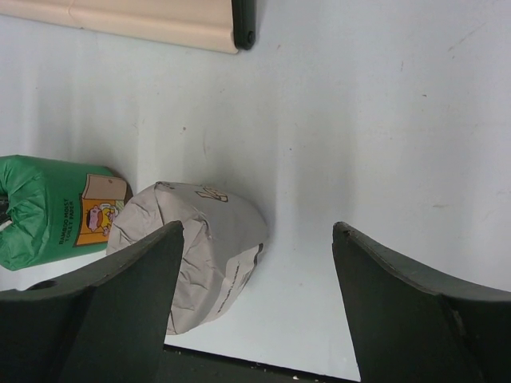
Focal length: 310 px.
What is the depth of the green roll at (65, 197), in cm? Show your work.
True size: about 9.4 cm
Edge pixels: (65, 162), (65, 258)
Size in pixels = 258 - 162 = 96 px
Depth = focal length * true size / size in pixels = 310 * 9.4 / 96 = 30.4 cm
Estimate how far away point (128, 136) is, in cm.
37.4
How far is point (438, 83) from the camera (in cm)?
26.3
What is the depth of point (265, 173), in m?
0.314
